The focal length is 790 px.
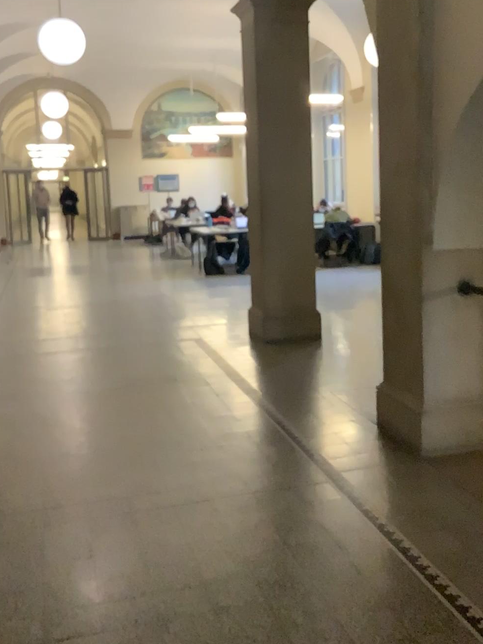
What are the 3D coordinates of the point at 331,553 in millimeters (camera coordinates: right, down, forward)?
(373, 952, 3341)

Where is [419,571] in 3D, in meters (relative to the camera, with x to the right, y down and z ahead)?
(0.70, 0.97, 3.14)

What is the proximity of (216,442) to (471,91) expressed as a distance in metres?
2.42

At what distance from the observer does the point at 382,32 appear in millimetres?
4308

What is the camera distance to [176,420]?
200 inches

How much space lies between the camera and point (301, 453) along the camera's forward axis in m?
4.50

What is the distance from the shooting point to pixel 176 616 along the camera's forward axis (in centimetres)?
293

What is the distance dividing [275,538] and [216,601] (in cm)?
55

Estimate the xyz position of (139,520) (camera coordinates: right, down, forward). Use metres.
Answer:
(-0.46, 0.90, 3.73)

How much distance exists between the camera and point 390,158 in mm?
4370

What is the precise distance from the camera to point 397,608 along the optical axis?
9.49 feet

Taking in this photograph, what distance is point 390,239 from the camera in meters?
4.52

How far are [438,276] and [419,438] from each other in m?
0.91

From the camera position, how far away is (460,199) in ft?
13.8

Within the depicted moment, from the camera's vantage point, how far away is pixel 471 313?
14.4 ft
